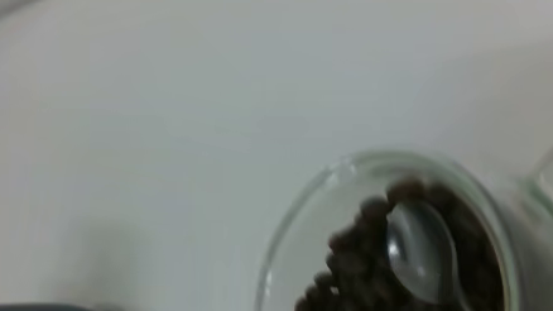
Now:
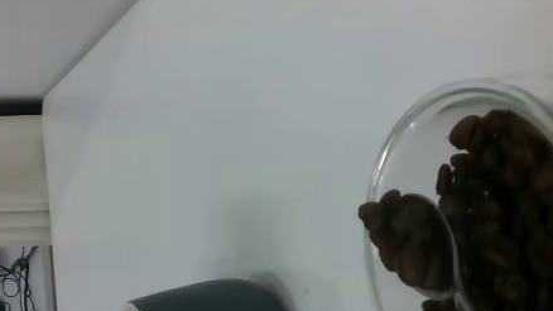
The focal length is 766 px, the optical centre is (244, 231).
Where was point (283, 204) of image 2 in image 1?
[150, 240]
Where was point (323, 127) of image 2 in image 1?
[211, 173]
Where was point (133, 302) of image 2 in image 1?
out of view
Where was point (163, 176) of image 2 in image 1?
[20, 181]
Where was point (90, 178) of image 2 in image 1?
out of view
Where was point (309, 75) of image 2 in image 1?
[208, 119]
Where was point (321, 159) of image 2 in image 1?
[201, 205]
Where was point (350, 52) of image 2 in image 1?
[256, 108]
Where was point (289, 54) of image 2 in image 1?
[191, 94]
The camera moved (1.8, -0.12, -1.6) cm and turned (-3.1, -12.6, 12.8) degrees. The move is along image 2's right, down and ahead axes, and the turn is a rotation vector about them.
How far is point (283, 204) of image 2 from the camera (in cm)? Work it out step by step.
Same point in image 1: (150, 240)
Lens distortion: small
Without the rotation = (150, 240) rotated by (3.1, 12.6, -12.8) degrees = (317, 201)
Shift in x = 317 − 283 = 34 px
Pixels from centre = 317 − 244 = 73 px
Depth = (focal length × move right − pixels from centre × move ahead) ÷ shift = (766 × 1.8 − 73 × (-1.6)) ÷ 34 = (1378.8 − (-116.8)) ÷ 34 = 1495.6 ÷ 34 = 44.0 cm
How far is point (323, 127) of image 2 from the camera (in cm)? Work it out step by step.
Same point in image 1: (211, 173)
Lens distortion: small
Without the rotation = (211, 173) rotated by (3.1, 12.6, -12.8) degrees = (363, 120)
Shift in x = 363 − 323 = 40 px
Pixels from centre = 363 − 244 = 119 px
Depth = (focal length × move right − pixels from centre × move ahead) ÷ shift = (766 × 1.8 − 119 × (-1.6)) ÷ 40 = (1378.8 − (-190.4)) ÷ 40 = 1569.2 ÷ 40 = 39.2 cm
